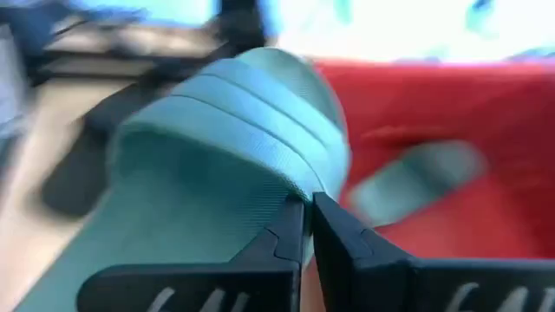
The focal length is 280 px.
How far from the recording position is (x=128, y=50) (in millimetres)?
569

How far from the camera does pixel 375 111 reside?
438 millimetres

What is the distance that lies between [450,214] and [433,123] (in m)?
0.164

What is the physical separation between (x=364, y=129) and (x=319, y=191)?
390 mm

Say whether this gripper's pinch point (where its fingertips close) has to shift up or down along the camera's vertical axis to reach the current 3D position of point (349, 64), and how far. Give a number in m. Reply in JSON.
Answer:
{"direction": "up", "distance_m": 0.141}

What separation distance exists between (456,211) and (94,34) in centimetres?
78.2

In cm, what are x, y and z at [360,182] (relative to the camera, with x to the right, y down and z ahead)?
(13.8, 4.5, 50.4)

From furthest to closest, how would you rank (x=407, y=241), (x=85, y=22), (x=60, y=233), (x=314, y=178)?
(x=85, y=22)
(x=407, y=241)
(x=60, y=233)
(x=314, y=178)

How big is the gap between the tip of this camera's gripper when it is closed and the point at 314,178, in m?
0.011

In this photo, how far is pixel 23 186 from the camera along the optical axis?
0.413 meters

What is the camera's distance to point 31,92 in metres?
0.500

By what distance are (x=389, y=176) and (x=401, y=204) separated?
2.11 inches

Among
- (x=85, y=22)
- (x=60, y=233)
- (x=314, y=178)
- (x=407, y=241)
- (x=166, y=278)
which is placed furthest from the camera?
(x=85, y=22)

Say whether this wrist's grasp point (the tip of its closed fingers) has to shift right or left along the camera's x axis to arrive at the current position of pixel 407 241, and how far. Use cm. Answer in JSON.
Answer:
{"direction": "right", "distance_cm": 19.4}

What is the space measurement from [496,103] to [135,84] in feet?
2.121

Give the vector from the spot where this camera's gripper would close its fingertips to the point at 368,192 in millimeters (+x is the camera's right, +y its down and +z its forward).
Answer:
(139, 44, 385)

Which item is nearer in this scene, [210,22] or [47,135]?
[47,135]

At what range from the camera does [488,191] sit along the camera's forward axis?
529 millimetres

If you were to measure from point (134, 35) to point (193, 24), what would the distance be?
0.131 m

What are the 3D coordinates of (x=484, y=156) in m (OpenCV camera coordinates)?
(0.403, -0.002, 0.560)

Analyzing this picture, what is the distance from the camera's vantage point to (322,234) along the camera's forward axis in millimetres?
81

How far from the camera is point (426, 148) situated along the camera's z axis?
21.40 inches

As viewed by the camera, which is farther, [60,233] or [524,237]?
[524,237]

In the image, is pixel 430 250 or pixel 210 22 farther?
pixel 210 22

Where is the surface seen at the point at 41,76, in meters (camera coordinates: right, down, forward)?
(-0.436, -0.146, 0.505)

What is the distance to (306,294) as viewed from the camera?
0.404 m

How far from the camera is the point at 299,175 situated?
103mm
